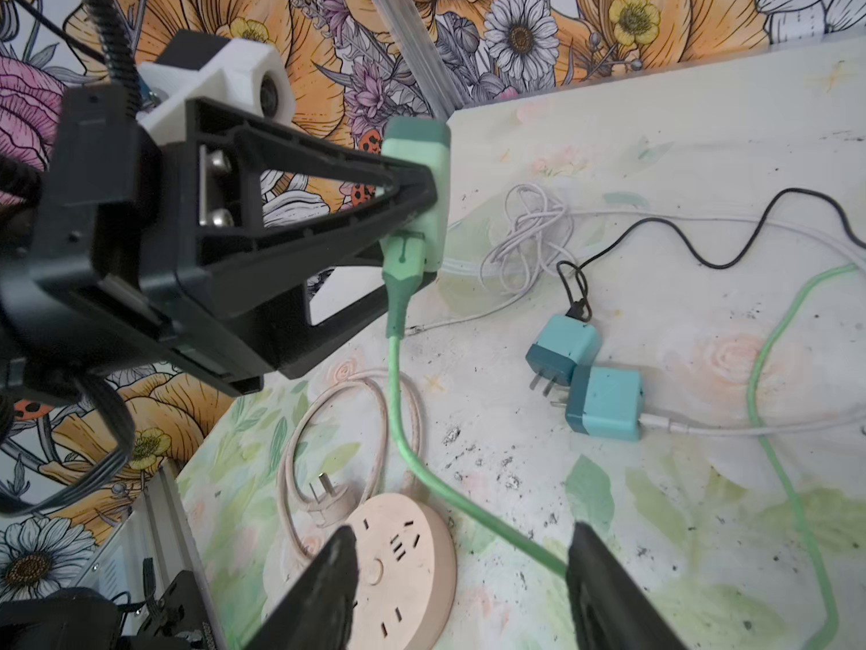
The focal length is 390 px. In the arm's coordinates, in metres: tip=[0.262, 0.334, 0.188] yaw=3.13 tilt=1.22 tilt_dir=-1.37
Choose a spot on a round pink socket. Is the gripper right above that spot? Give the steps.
Round pink socket: at (404, 562)
Going straight down, the gripper lands at: (618, 611)
Offset right in the image: about -0.128 m
Offset up in the image: about 0.030 m
Image right, in the arm's axes = (cos(yaw), sin(yaw)) = (cos(3.13), sin(3.13)) = (-1.000, 0.012)
Image up, in the arm's axes = (-sin(yaw), cos(yaw)) = (-0.012, -1.000)
Move = offset right * image right + offset up * image up = -0.128 * (-1.000, 0.012) + 0.030 * (-0.012, -1.000) = (0.128, -0.032) m
Goal = tip + move = (0.262, 0.334) + (0.128, -0.032) = (0.390, 0.302) m
Distance to move = sqrt(0.128^2 + (-0.032)^2) = 0.132 m
Lined up (within 0.02 m)? 0.132 >= 0.02, so no
